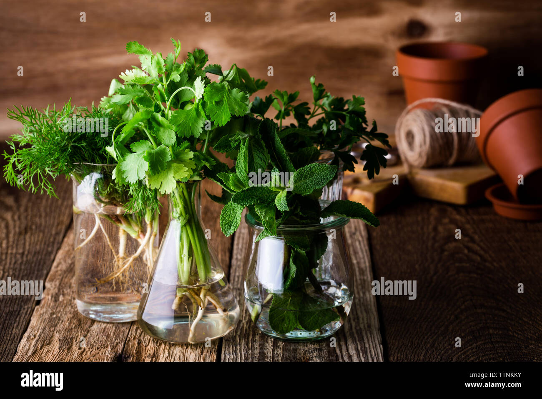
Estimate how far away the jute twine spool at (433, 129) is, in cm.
112.3
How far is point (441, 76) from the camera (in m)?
1.193
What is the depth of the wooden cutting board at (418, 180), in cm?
105.9
